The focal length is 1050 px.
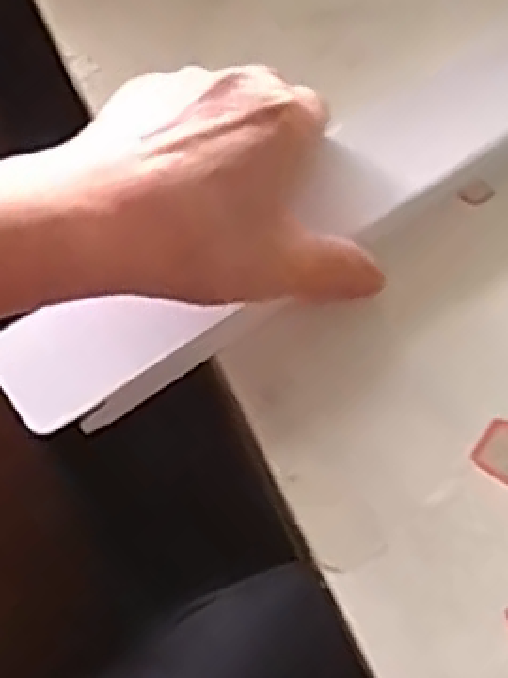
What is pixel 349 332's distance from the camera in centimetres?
42.8

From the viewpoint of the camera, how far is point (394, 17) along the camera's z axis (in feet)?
1.660

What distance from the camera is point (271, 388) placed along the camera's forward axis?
0.417m

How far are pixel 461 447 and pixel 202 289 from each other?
0.386 feet

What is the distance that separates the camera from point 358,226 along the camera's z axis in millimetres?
432

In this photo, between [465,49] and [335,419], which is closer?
[335,419]

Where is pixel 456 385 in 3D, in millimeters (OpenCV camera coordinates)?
(80, 18, 415)

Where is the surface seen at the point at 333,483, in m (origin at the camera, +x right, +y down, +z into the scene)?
(0.030, 0.053, 0.400)

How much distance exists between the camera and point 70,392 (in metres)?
0.399

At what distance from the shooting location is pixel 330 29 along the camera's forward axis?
0.507 metres

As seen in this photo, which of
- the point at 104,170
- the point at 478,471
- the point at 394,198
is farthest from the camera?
the point at 394,198

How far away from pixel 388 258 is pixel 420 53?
119mm

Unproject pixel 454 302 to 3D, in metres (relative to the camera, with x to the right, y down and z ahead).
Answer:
(0.083, -0.015, 0.431)

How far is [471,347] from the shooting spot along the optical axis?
42.1cm

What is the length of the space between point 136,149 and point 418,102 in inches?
6.60

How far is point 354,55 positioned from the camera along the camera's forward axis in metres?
0.499

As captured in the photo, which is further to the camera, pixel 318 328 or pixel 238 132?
pixel 318 328

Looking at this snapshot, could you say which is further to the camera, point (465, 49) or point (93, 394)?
point (465, 49)

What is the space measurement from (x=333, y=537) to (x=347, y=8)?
0.874ft

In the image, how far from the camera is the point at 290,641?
0.527m

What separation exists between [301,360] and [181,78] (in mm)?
121

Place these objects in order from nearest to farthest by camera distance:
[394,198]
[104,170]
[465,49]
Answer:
[104,170] → [394,198] → [465,49]

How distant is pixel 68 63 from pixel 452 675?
333mm
